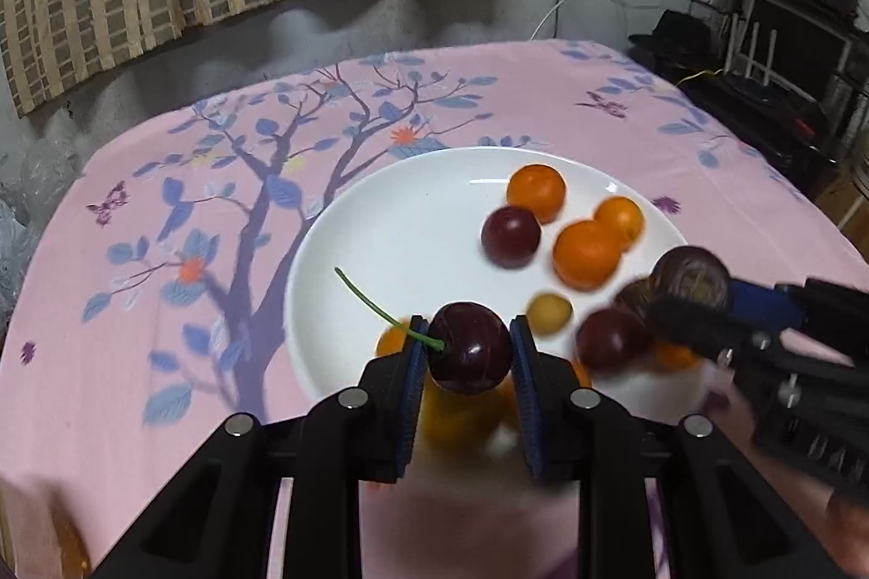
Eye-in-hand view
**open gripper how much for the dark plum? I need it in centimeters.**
3.8 cm

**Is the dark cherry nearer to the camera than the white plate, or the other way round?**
The dark cherry

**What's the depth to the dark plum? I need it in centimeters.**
23.0 cm

